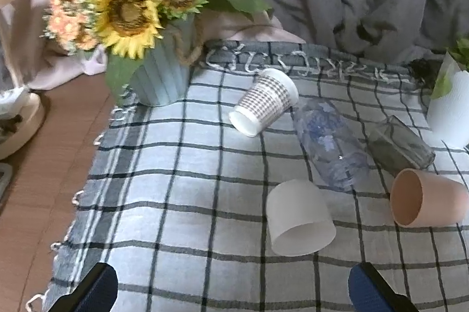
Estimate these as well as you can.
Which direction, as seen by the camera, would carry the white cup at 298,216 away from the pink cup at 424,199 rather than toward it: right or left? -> left
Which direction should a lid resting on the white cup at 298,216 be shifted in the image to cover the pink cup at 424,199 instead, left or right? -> right
